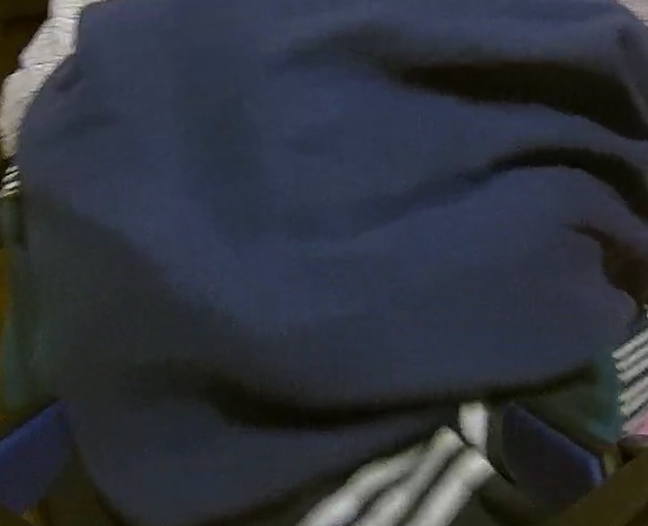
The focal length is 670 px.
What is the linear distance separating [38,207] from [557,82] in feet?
0.82

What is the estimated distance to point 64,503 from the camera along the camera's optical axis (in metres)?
0.28

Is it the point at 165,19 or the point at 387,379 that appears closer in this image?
the point at 387,379

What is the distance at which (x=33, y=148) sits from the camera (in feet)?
1.04

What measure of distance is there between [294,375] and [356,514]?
0.06 m

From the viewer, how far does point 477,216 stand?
258mm

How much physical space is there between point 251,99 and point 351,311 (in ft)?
0.34

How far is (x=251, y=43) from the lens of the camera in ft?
0.95

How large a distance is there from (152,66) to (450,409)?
0.674ft

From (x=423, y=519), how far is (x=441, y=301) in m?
0.08

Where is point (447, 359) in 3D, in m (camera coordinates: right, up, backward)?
(0.045, -0.035, -0.239)

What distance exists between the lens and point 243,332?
241mm

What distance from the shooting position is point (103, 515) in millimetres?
266

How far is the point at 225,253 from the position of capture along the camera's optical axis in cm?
25.3

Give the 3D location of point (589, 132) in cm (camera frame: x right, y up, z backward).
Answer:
(12.0, 5.8, -27.9)

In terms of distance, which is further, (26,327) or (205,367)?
(26,327)

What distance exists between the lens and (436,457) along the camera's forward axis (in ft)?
0.76

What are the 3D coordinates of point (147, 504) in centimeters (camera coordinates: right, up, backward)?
(-7.0, -9.8, -24.9)

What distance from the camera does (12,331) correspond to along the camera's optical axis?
31.7 centimetres

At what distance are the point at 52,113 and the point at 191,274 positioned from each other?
14.2 centimetres

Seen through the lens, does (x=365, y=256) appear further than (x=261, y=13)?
No
